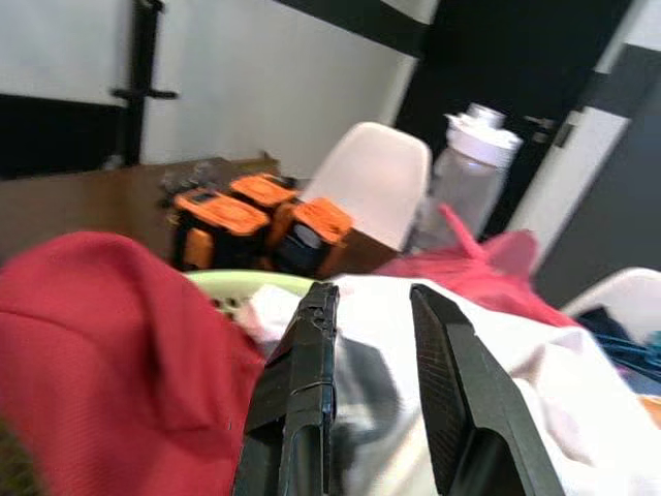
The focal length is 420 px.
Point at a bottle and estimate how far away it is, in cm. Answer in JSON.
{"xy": [469, 175], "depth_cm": 42.1}
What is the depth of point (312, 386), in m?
0.07
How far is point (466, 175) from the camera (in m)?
0.42
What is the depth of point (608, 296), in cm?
85.2
